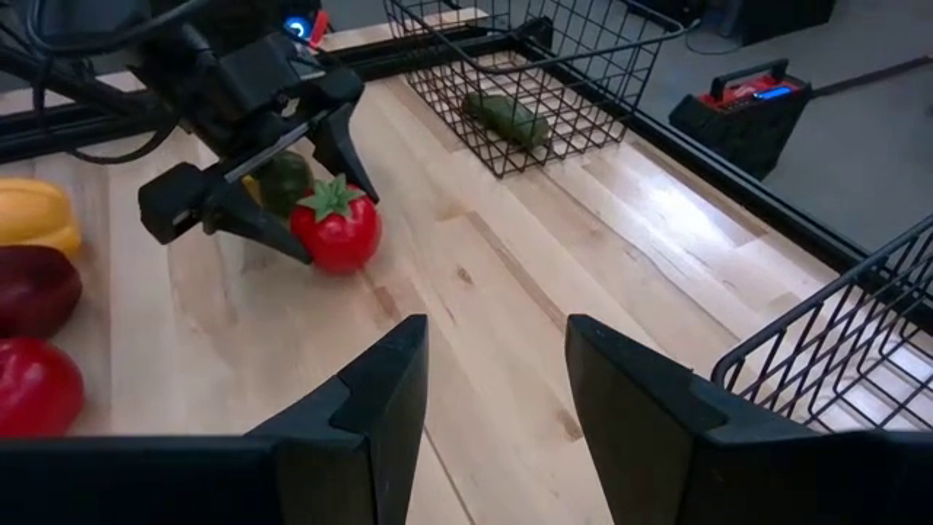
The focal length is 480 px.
the red tomato @ column 40, row 374 or the green fruit @ column 497, row 110 closer to end-of-arm tool:
red tomato
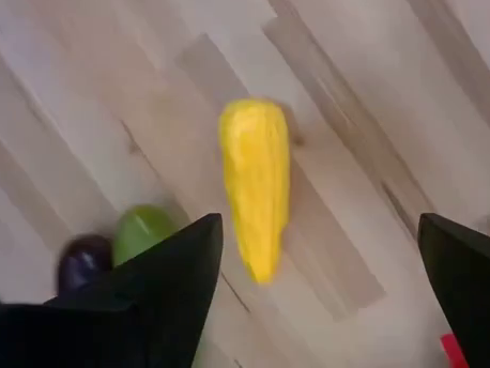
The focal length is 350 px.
the long yellow veggie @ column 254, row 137 or the dark purple eggplant closer to end-of-arm tool:
long yellow veggie
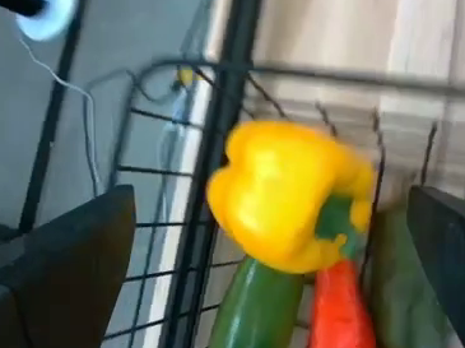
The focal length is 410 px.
the green cucumber @ column 254, row 325 or the yellow pepper closer to end-of-arm tool:
yellow pepper
